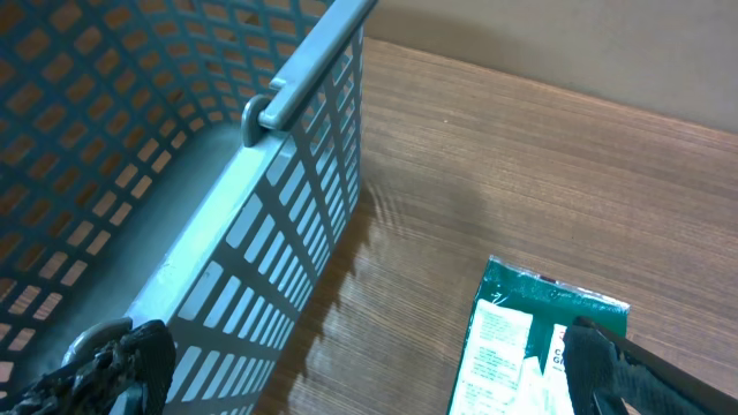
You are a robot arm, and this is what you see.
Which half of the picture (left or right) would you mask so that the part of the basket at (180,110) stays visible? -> right
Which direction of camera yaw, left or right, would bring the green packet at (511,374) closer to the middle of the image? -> right
